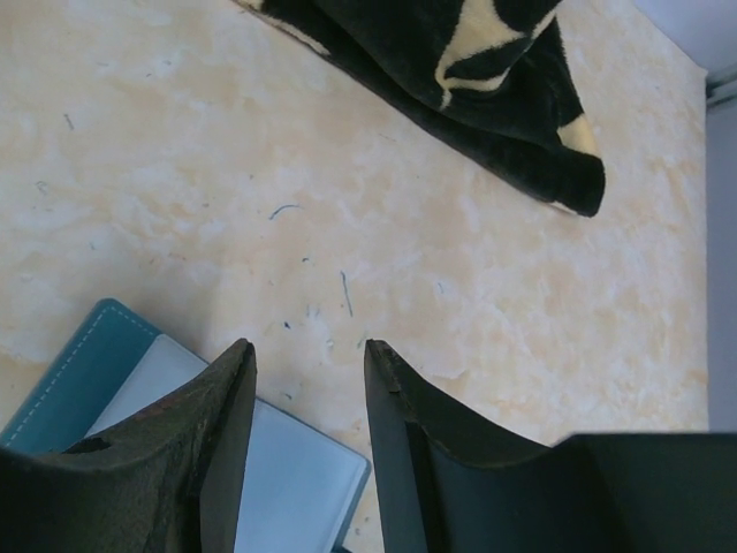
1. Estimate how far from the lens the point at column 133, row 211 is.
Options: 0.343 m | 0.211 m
0.211 m
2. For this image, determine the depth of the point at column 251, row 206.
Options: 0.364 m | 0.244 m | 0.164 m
0.244 m
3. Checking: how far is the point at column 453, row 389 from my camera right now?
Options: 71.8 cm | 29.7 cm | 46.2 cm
29.7 cm
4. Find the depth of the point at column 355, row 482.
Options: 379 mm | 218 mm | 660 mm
218 mm
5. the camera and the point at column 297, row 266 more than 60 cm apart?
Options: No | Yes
No
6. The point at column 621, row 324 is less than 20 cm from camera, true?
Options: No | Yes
No
